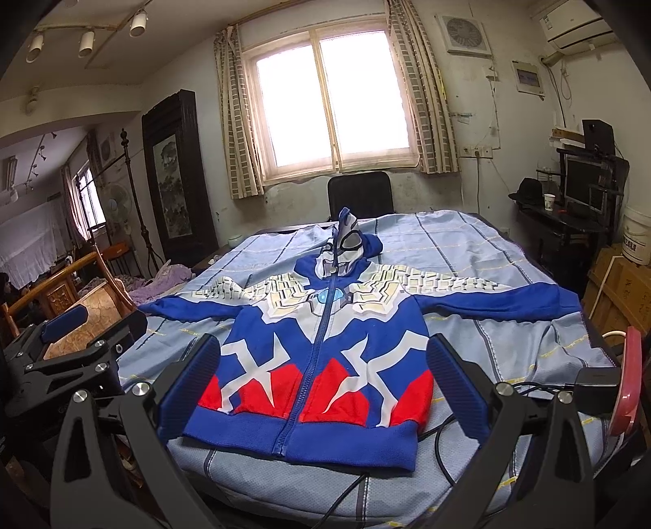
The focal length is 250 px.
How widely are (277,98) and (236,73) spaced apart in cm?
39.3

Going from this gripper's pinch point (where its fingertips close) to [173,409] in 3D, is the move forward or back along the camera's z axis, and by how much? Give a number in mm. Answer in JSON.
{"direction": "back", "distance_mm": 66}

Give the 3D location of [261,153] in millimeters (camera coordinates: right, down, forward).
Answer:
(-478, -870, 1747)

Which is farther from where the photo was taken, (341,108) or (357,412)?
(341,108)

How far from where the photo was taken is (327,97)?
142.9cm

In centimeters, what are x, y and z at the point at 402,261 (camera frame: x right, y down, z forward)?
(19.2, -1.3, 58.7)

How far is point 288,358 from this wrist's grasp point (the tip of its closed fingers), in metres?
0.25

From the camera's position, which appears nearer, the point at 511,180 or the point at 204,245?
the point at 511,180

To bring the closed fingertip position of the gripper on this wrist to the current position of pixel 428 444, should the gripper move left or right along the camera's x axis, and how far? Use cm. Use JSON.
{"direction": "right", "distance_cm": 10.2}

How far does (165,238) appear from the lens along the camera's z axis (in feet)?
6.57

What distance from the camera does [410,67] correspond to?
1.08 meters

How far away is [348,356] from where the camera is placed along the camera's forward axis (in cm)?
32.5

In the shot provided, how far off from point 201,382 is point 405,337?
0.30 m

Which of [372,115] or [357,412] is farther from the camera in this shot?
[372,115]

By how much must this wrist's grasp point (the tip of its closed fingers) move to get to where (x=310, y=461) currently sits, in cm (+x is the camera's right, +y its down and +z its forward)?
(-1.3, 14.7, 5.4)

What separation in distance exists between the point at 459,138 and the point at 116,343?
71.50 inches

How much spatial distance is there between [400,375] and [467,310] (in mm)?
174

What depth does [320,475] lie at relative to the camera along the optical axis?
174mm

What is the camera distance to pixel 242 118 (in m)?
1.47

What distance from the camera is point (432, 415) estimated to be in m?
0.22

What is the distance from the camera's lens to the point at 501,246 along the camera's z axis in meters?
0.53

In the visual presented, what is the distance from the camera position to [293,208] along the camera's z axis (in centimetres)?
181.6

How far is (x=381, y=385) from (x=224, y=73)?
2.09 meters

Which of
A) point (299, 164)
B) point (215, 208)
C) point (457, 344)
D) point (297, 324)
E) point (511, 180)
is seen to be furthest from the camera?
point (215, 208)

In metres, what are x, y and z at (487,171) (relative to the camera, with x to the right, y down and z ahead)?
(1.106, -0.641, 1.332)

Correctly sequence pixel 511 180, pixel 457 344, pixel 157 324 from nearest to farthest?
pixel 457 344
pixel 157 324
pixel 511 180

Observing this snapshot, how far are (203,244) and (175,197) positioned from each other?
0.50m
